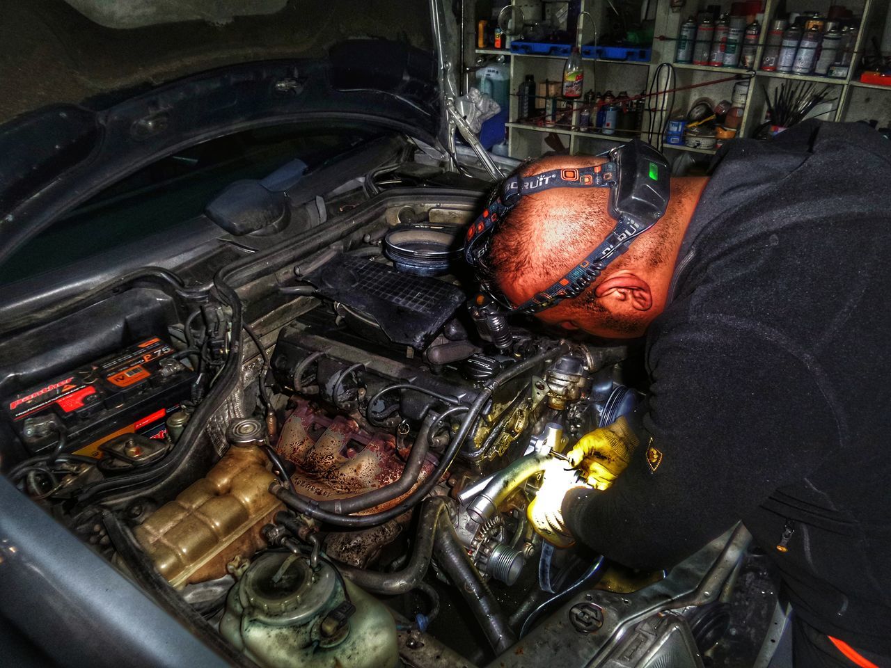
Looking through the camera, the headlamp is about 74 centimeters away.
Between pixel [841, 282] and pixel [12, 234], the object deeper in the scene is pixel [12, 234].
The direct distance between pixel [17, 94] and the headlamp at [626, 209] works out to 74 centimeters.
